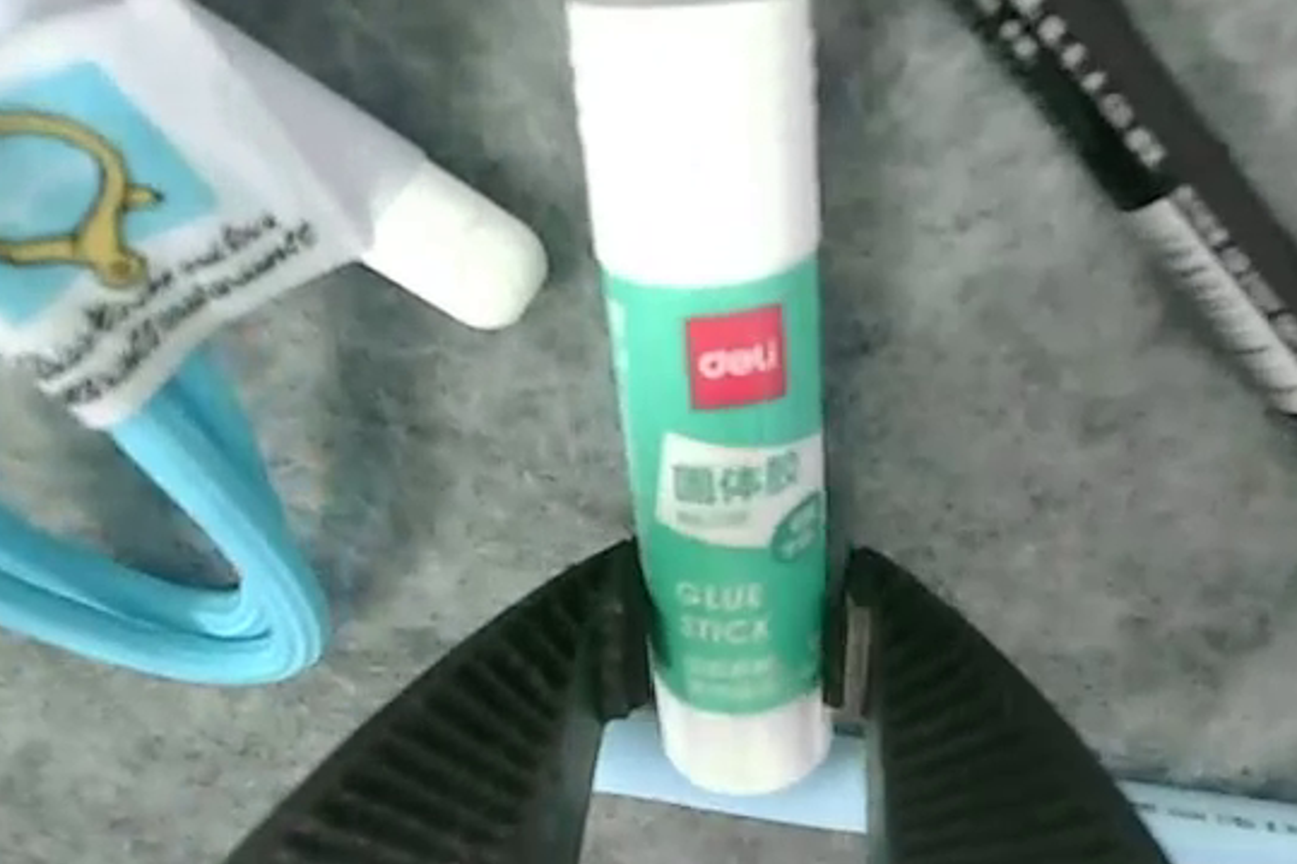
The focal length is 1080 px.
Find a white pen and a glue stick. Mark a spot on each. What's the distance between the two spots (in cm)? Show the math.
White pen: pixel (441, 246), depth ≈ 10.4 cm
Glue stick: pixel (706, 318), depth ≈ 10.0 cm
Offset across the image ≈ 2.6 cm
Depth offset = 10.4 − 10.0 = 0.4 cm
Straight-line distance = √(offset across the image² + depth offset²) = √(2.6² + 0.4²) = 2.6 cm
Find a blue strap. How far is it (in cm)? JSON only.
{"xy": [258, 612], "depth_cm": 12.3}
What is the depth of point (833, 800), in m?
0.141
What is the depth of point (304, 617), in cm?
12.0
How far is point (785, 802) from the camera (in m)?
0.142
